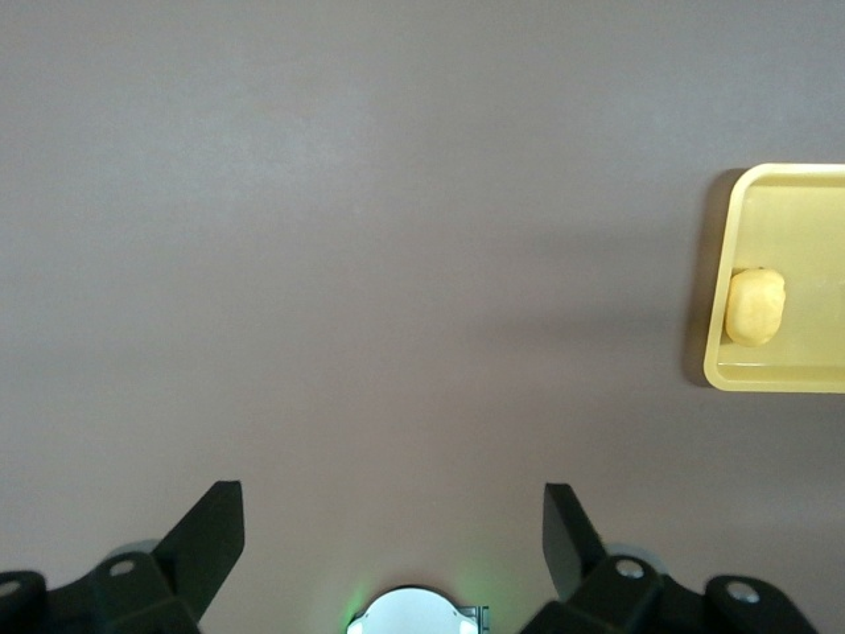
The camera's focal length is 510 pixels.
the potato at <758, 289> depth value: 566 millimeters
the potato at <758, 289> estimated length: 88 millimeters
